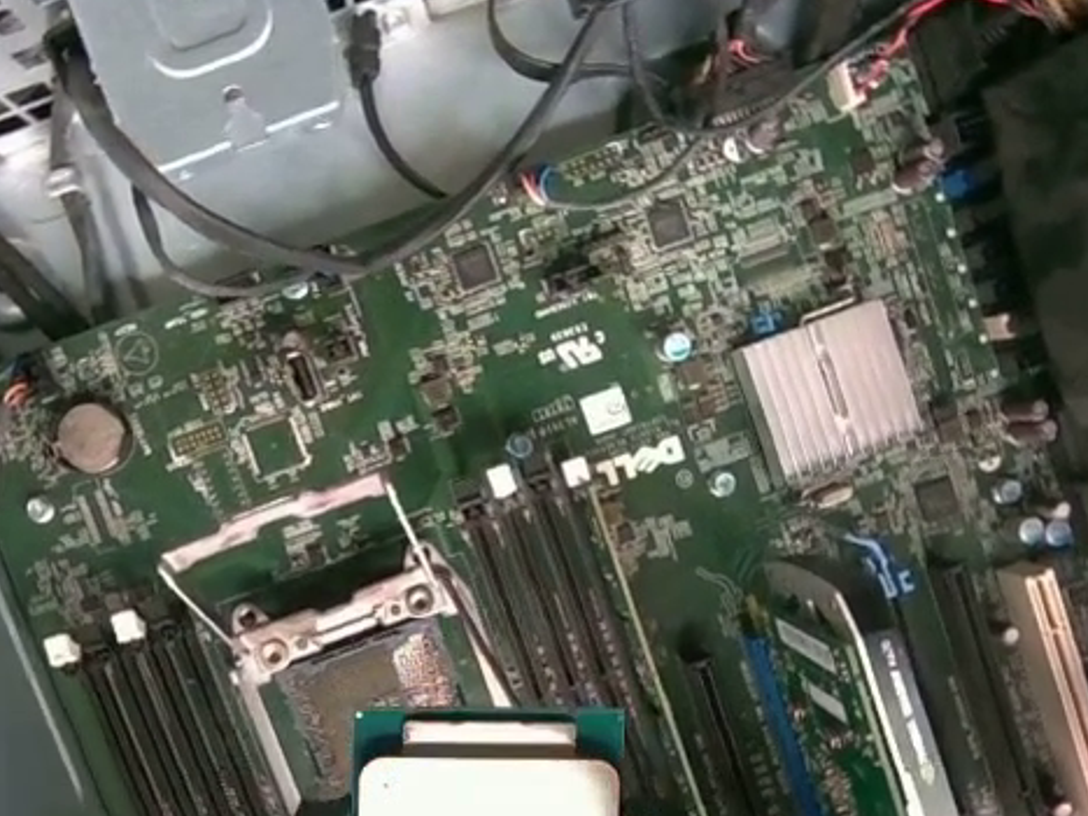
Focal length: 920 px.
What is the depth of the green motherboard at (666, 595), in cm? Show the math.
True size ≈ 31.5 cm
Edge pixels: (96, 787), (1062, 463)
Apparent size = √((1062 - 96)² + (787 - 463)²) = 1019 px
Depth = focal length × true size / apparent size = 920 × 31.5 / 1019 = 28.4 cm
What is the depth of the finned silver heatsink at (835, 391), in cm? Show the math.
True size ≈ 4.7 cm
Edge pixels: (756, 420), (905, 366)
Apparent size = √((905 - 756)² + (420 - 366)²) = 158 px
Depth = focal length × true size / apparent size = 920 × 4.7 / 158 = 27.4 cm
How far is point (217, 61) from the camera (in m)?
0.188
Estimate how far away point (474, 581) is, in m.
0.282
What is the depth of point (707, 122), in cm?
26.3
